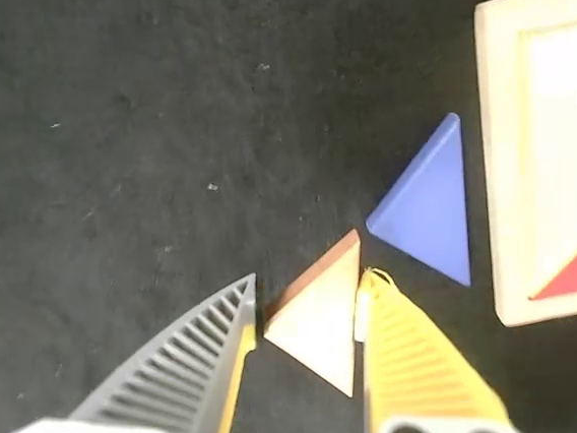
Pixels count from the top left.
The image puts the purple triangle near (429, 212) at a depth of 0.16 m.
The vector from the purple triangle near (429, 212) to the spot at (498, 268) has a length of 0.04 m.
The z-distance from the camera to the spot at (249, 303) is 0.11 m.
